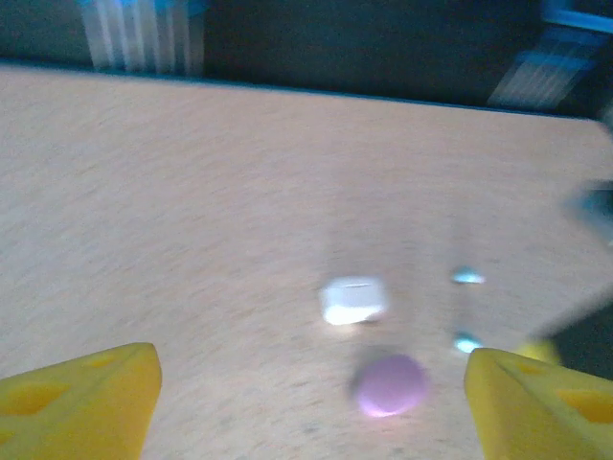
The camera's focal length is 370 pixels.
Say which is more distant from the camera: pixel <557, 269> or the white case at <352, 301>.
pixel <557, 269>
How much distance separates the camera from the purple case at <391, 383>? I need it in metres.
0.293 meters
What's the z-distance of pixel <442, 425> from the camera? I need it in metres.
0.308 meters
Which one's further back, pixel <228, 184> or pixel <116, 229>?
pixel <228, 184>
